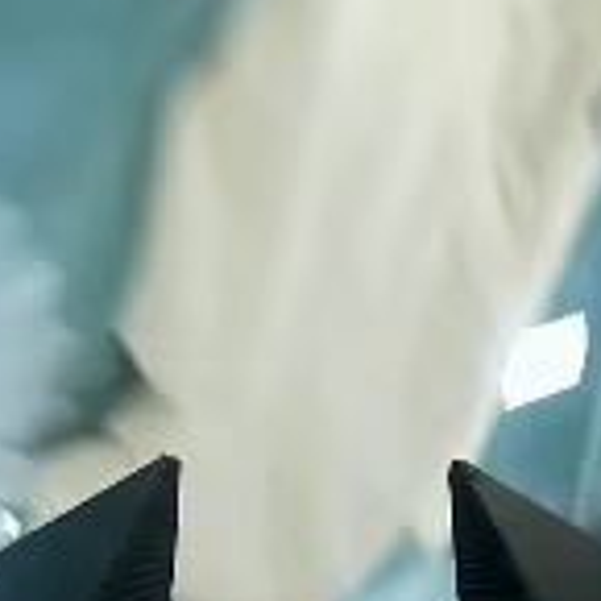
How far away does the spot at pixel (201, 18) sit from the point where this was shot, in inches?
roughly 11.7 inches
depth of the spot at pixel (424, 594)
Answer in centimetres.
roughly 50.2 centimetres
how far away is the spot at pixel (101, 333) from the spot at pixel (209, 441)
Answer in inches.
roughly 2.6 inches
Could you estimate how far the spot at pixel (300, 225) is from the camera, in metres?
roughly 0.352 metres
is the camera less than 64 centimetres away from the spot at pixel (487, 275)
yes
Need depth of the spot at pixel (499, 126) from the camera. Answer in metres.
roughly 0.439 metres
